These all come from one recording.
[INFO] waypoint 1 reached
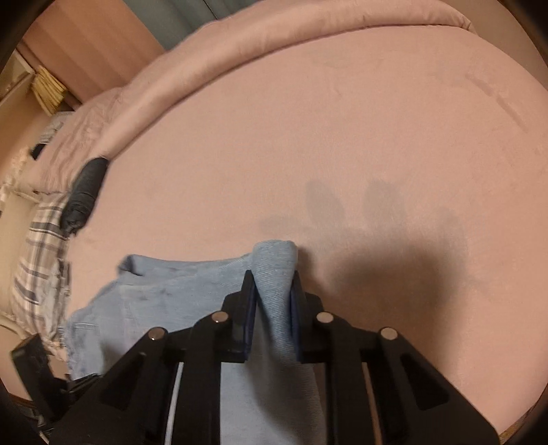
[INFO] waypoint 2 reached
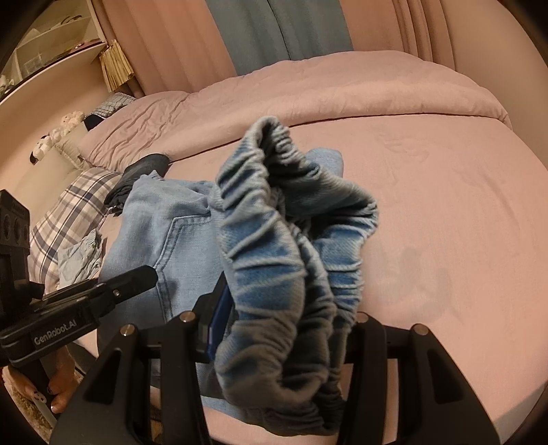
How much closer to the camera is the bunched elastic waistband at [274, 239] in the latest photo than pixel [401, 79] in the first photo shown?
112 mm
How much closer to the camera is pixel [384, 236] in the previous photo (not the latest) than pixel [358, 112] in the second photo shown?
330 mm
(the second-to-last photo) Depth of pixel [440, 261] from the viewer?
106 mm
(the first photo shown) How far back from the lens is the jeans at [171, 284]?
167 mm
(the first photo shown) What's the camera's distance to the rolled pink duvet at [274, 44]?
326 mm
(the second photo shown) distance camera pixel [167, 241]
182 mm
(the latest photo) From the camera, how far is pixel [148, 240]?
182 mm
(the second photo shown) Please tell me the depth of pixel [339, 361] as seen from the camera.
66 mm
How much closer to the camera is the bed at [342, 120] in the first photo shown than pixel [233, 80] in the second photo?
779 mm
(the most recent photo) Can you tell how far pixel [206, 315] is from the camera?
80 mm
